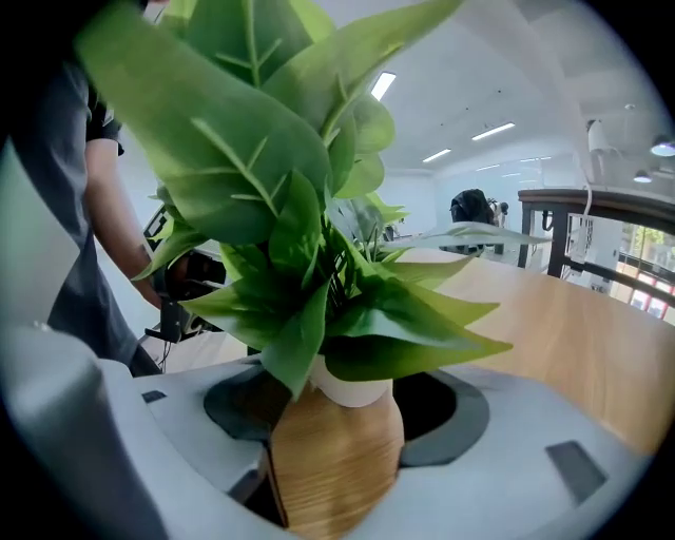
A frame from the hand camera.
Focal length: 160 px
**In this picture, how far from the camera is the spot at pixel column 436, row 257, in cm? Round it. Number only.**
60

